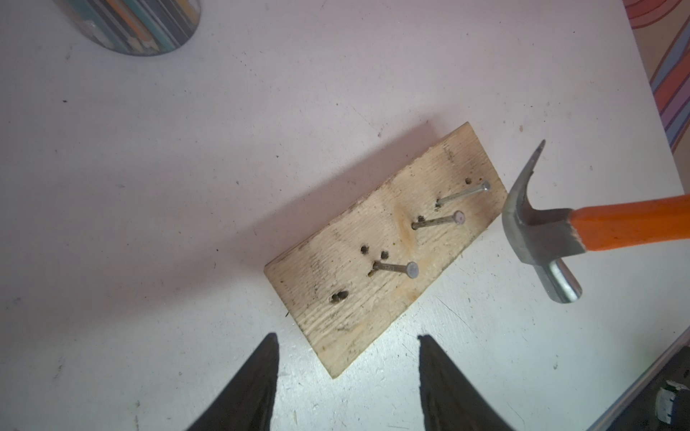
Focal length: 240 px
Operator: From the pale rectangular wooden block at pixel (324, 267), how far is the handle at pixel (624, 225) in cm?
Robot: 17.6cm
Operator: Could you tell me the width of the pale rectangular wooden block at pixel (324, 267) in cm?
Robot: 7.9cm
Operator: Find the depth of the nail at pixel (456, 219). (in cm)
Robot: 16.6cm
